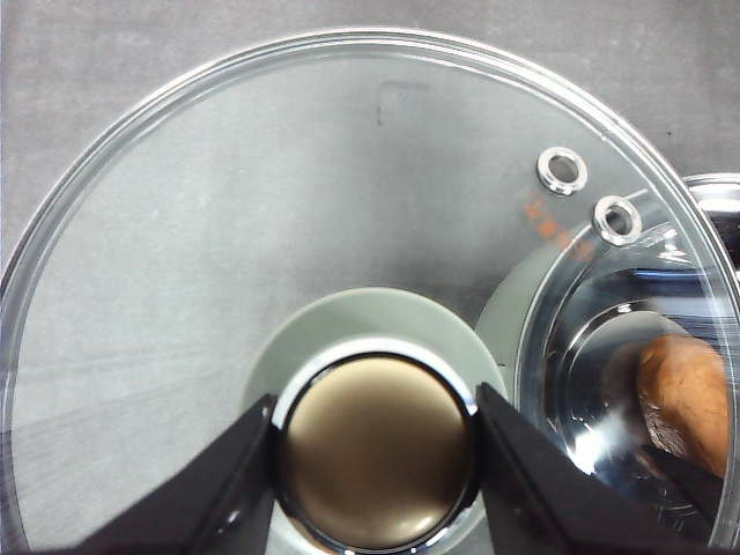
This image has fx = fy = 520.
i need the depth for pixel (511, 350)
28.0 cm
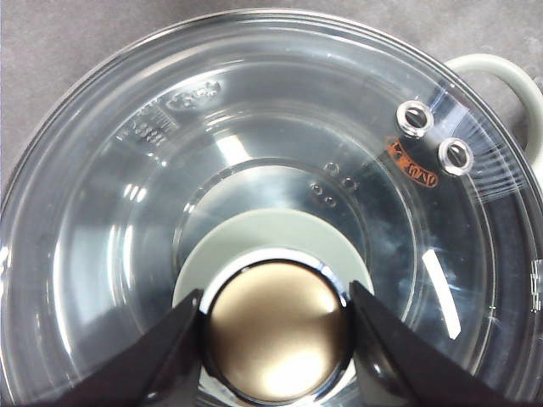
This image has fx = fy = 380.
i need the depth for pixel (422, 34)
31.1 cm
